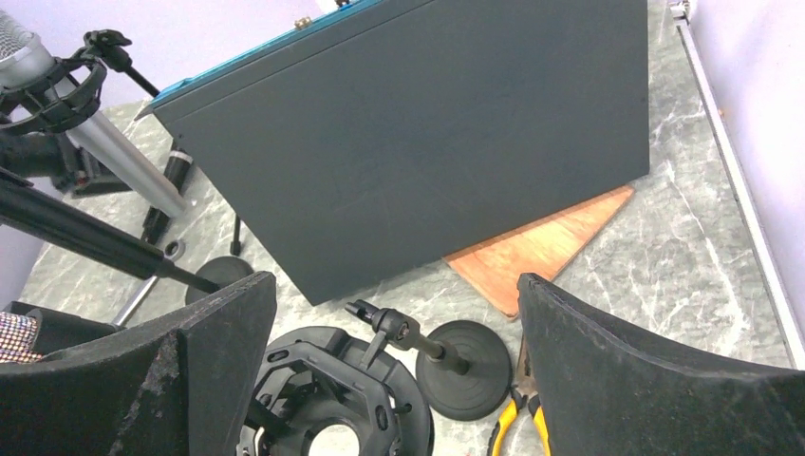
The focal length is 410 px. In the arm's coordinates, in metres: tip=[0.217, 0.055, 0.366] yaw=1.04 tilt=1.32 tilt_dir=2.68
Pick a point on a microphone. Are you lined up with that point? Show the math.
Microphone: at (31, 70)
Where the gripper would land if lowered vertically: (491, 373)
Error right in the image ≈ -0.309 m
Error up in the image ≈ 0.201 m
Image right, in the arm's axes = (cos(yaw), sin(yaw)) = (cos(1.04), sin(1.04)) = (0.506, 0.862)
Image up, in the arm's axes = (-sin(yaw), cos(yaw)) = (-0.862, 0.506)
Move = error right × image right + error up × image up = -0.309 × (0.506, 0.862) + 0.201 × (-0.862, 0.506) = (-0.330, -0.165) m
Target = tip + move = (0.217, 0.055) + (-0.330, -0.165) = (-0.113, -0.110) m
Length of the move = √((-0.330)² + (-0.165)²) = 0.369 m
Lined up (within 0.02 m)? 0.369 ≥ 0.02, so no
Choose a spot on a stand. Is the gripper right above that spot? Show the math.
Stand: at (481, 370)
Where the gripper would land if lowered vertically: (491, 373)
Error right in the image ≈ -0.010 m
Error up in the image ≈ 0.003 m
Image right, in the arm's axes = (cos(yaw), sin(yaw)) = (cos(1.04), sin(1.04)) = (0.506, 0.862)
Image up, in the arm's axes = (-sin(yaw), cos(yaw)) = (-0.862, 0.506)
Move = error right × image right + error up × image up = -0.010 × (0.506, 0.862) + 0.003 × (-0.862, 0.506) = (-0.008, -0.007) m
Target = tip + move = (0.217, 0.055) + (-0.008, -0.007) = (0.209, 0.048) m
Length of the move = √((-0.008)² + (-0.007)²) = 0.011 m
Lined up (within 0.02 m)? 0.011 < 0.02, so yes
